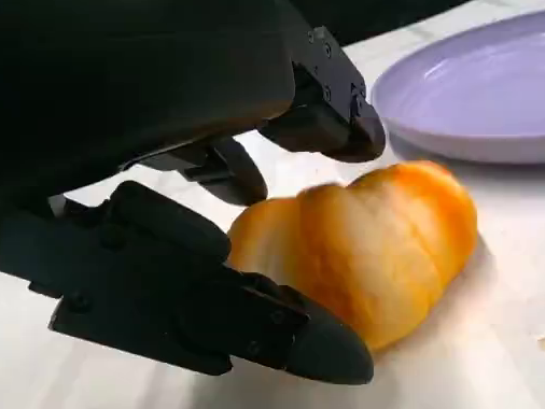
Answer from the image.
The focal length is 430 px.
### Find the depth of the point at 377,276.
12.8 centimetres

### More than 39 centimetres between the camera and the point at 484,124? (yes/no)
no

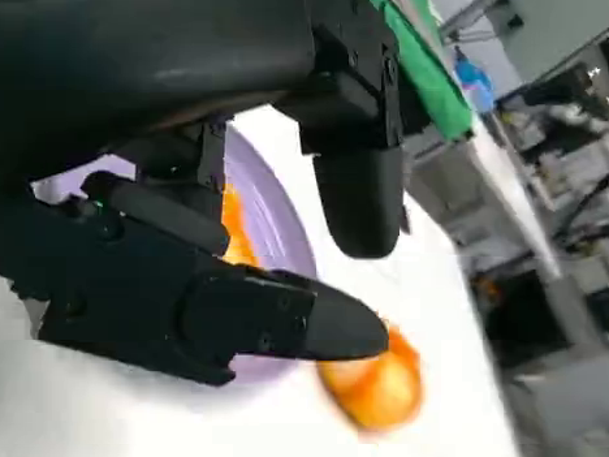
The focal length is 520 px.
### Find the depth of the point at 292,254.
38.7 centimetres

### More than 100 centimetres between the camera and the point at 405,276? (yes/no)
no

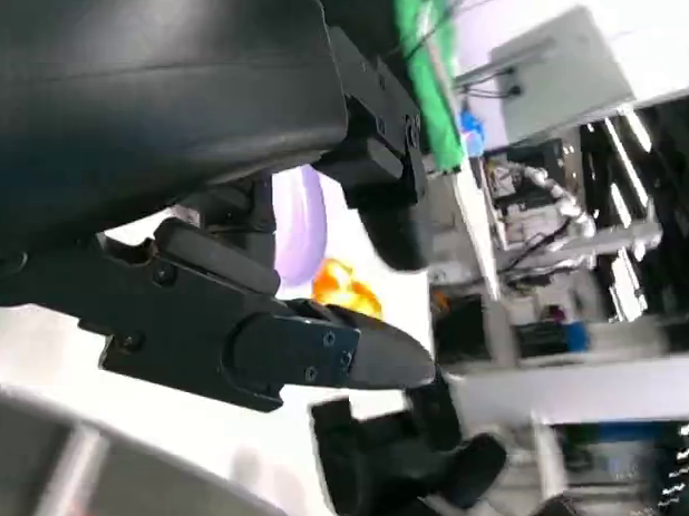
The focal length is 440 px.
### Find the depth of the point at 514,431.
313.4 centimetres

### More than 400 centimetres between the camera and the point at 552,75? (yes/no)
no

